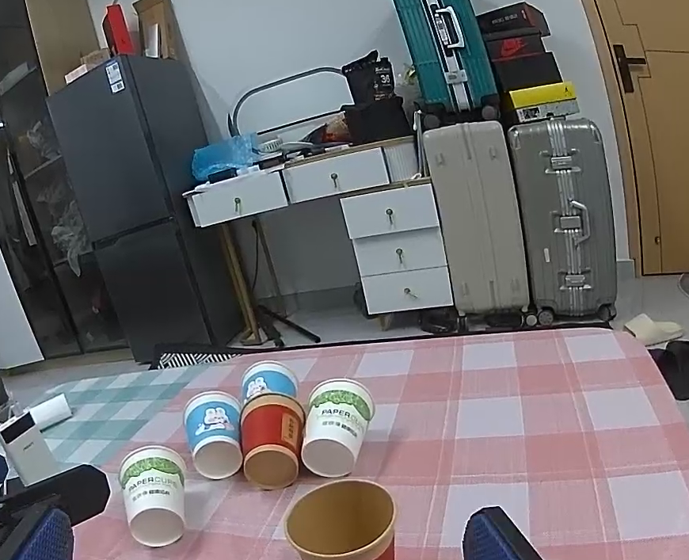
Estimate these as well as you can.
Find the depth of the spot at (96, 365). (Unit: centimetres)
236.0 centimetres
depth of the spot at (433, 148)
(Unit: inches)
66.9 inches
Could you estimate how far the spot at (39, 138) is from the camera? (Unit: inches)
85.3 inches
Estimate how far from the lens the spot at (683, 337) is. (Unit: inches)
57.6 inches
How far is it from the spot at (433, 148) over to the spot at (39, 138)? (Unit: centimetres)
198.2 centimetres
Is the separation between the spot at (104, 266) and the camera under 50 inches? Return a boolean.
false
